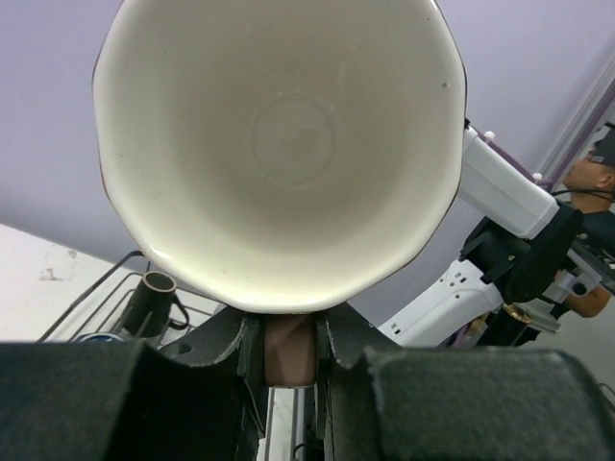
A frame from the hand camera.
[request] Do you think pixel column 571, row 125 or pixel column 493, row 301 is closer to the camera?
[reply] pixel column 493, row 301
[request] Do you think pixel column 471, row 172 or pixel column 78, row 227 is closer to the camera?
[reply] pixel column 471, row 172
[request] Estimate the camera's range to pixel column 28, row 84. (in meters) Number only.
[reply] 0.644
